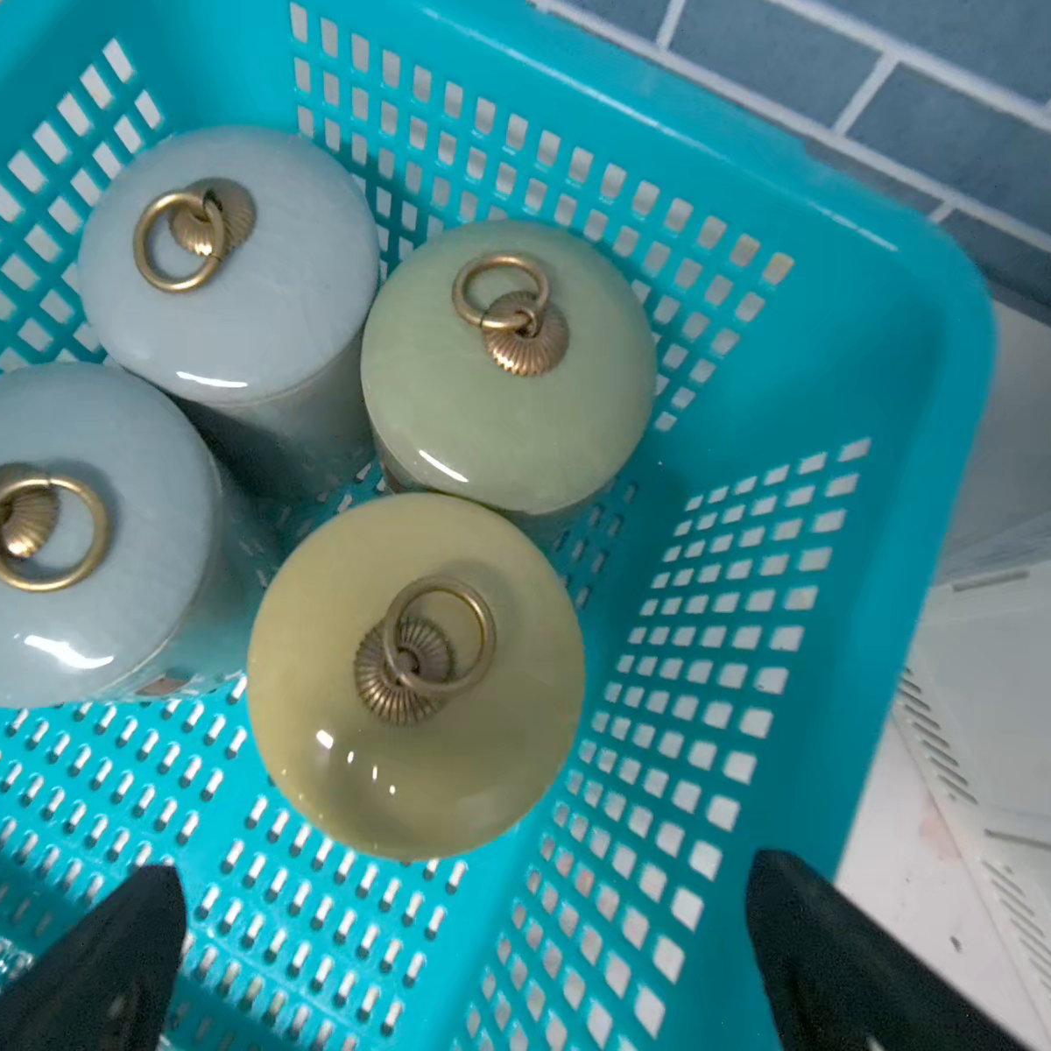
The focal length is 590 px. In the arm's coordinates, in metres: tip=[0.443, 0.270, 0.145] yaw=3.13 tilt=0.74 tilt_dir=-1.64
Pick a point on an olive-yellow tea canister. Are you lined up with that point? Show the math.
Olive-yellow tea canister: pixel (411, 757)
Where the gripper would land if lowered vertically: (439, 833)
Offset right in the image ≈ -0.006 m
Offset up in the image ≈ 0.015 m
Image right, in the arm's axes = (cos(yaw), sin(yaw)) = (cos(3.13), sin(3.13)) = (-1.000, 0.012)
Image up, in the arm's axes = (-sin(yaw), cos(yaw)) = (-0.012, -1.000)
Move = offset right × image right + offset up × image up = -0.006 × (-1.000, 0.012) + 0.015 × (-0.012, -1.000) = (0.006, -0.015) m
Goal = tip + move = (0.443, 0.270) + (0.006, -0.015) = (0.449, 0.255) m
Distance to move = √(0.006² + (-0.015)²) = 0.016 m
Lined up (within 0.02 m)? 0.016 < 0.02, so yes
